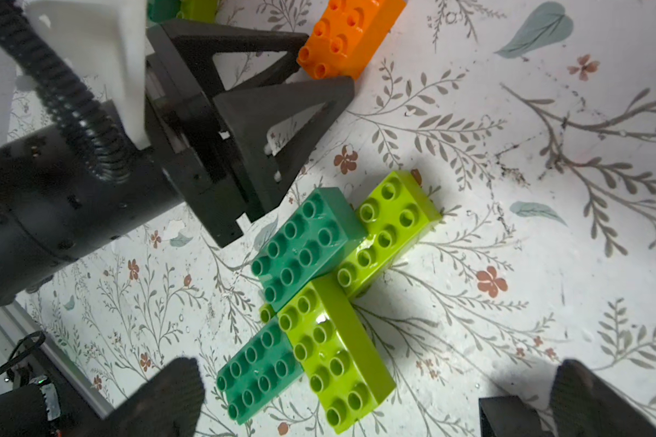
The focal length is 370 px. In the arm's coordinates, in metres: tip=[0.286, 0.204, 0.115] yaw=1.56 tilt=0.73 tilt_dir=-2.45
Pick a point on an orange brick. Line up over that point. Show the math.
Orange brick: pixel (365, 8)
Where the gripper would land: (483, 296)
Error right in the picture ≈ -0.056 m
Error up in the picture ≈ 0.142 m
Picture right, in the arm's axes = (cos(yaw), sin(yaw)) = (cos(1.56), sin(1.56)) = (0.011, 1.000)
Picture up, in the arm's axes = (-sin(yaw), cos(yaw)) = (-1.000, 0.011)
Move = error right * picture right + error up * picture up = -0.056 * (0.011, 1.000) + 0.142 * (-1.000, 0.011) = (-0.143, -0.054) m
Goal = tip + move = (0.286, 0.204) + (-0.143, -0.054) = (0.143, 0.150) m
Length of the move = sqrt((-0.143)^2 + (-0.054)^2) = 0.153 m
Already lined up (within 0.02 m)? 0.153 >= 0.02, so no
